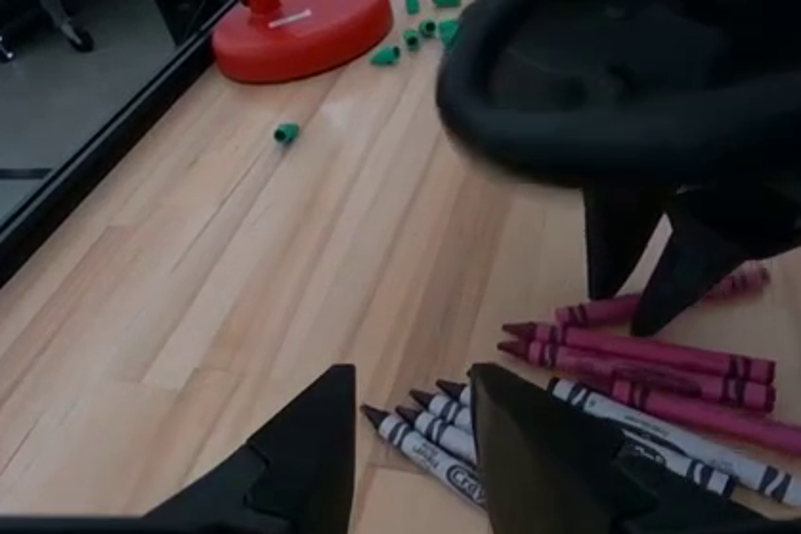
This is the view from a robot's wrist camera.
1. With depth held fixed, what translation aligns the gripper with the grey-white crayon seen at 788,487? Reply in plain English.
Aiming the tool tip at the grey-white crayon seen at 788,487 without moving forward requires 114 millimeters to the right and 62 millimeters down.
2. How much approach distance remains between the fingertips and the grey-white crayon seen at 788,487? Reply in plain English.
Only counting the approach direction, the grey-white crayon seen at 788,487 is forward of the fingertip plane by 55 millimeters.
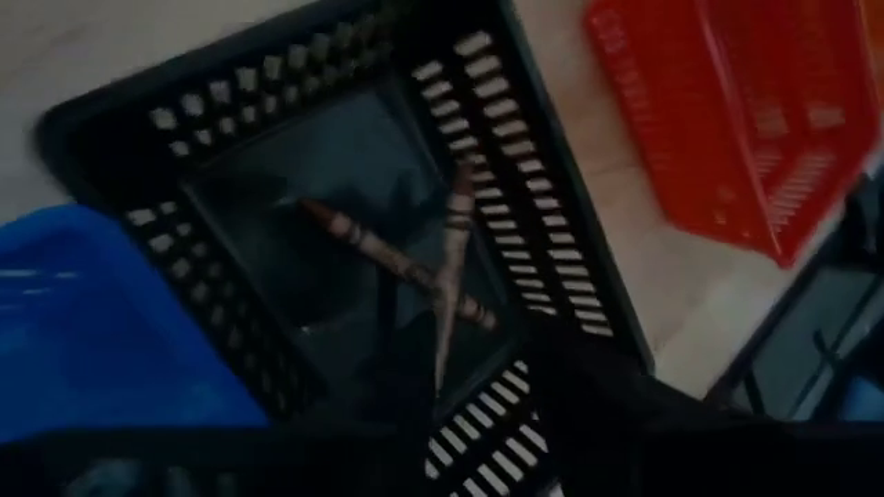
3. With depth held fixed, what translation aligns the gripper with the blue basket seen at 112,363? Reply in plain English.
Aiming the tool tip at the blue basket without moving forward requires 110 millimeters to the left and 22 millimeters down.
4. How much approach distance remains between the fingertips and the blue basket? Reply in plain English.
Only counting the approach direction, the blue basket is forward of the fingertip plane by 17 millimeters.
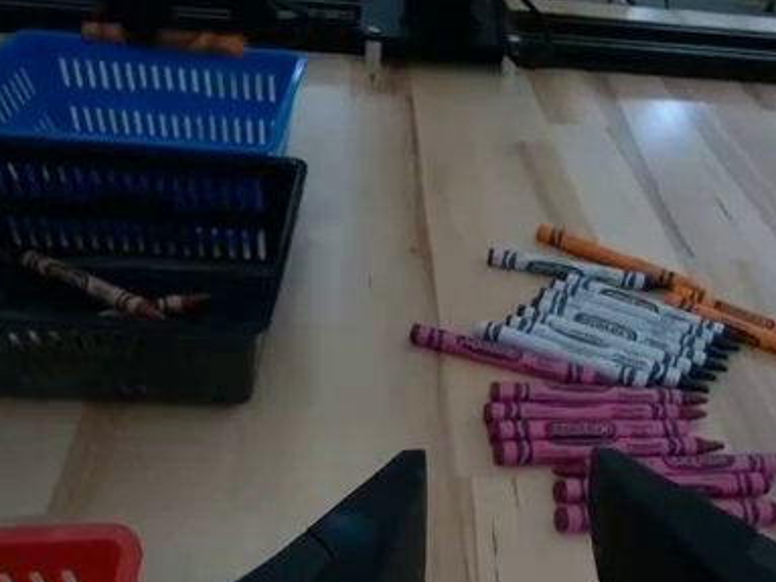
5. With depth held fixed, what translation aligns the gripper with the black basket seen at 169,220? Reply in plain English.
Aiming the tool tip at the black basket seen at 169,220 without moving forward requires 134 millimeters to the left and 13 millimeters up.
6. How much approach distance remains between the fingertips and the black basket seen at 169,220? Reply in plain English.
Only counting the approach direction, the black basket seen at 169,220 is forward of the fingertip plane by 201 millimeters.
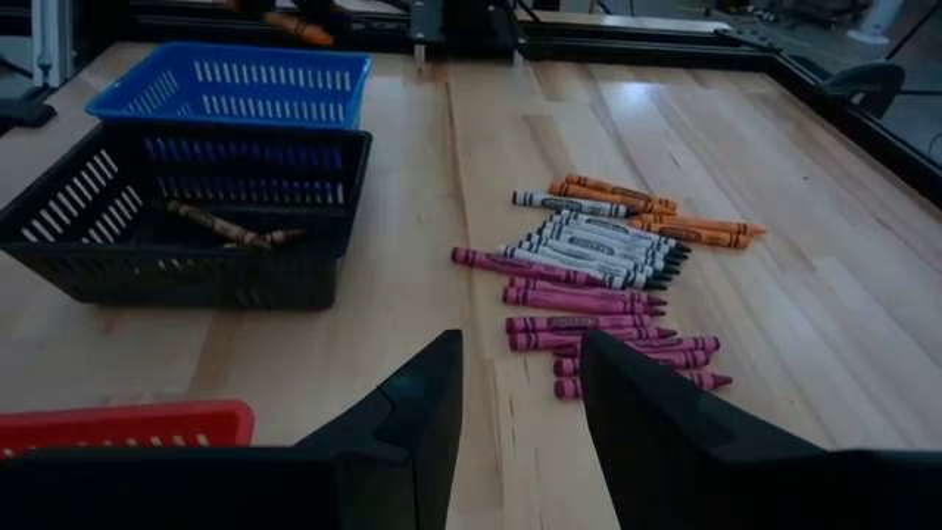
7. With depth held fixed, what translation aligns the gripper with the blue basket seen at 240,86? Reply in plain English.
Aiming the tool tip at the blue basket seen at 240,86 without moving forward requires 193 millimeters to the left and 57 millimeters up.
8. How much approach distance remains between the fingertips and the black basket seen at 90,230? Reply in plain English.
Only counting the approach direction, the black basket seen at 90,230 is forward of the fingertip plane by 146 millimeters.
